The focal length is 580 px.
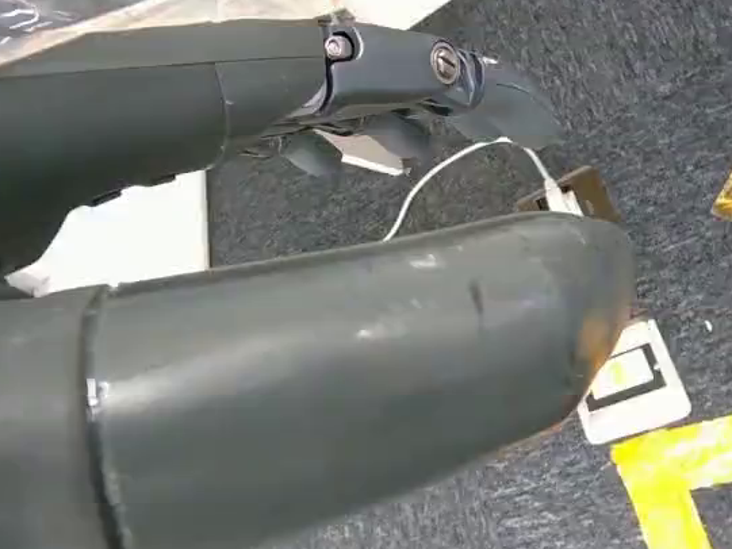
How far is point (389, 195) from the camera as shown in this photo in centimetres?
87.2

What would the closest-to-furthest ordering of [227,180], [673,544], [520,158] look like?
[673,544], [520,158], [227,180]

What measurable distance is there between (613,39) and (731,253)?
317mm

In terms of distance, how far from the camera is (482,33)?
2.761 feet

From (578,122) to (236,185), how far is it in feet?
2.162

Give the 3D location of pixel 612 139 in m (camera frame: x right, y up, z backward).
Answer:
(0.302, 0.166, -0.687)

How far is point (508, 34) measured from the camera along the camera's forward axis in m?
0.812

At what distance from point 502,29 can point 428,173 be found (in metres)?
0.236

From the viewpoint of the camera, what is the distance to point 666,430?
0.579 m

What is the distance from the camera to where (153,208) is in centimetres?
107.8

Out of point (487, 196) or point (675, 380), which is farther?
point (487, 196)

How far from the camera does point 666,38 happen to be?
0.674 meters

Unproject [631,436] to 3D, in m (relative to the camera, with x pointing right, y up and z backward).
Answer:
(0.283, -0.173, -0.599)

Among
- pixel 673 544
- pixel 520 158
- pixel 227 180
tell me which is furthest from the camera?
pixel 227 180

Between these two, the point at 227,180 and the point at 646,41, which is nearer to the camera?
the point at 646,41

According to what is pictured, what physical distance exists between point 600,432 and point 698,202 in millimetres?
277

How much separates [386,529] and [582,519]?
0.870ft

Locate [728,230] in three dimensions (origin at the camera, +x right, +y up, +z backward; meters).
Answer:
(0.387, 0.047, -0.587)

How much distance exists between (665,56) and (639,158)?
0.134 metres

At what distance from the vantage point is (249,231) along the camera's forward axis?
3.472 feet

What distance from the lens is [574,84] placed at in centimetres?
73.4

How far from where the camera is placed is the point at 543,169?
28.62 inches

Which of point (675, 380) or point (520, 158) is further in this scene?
point (520, 158)
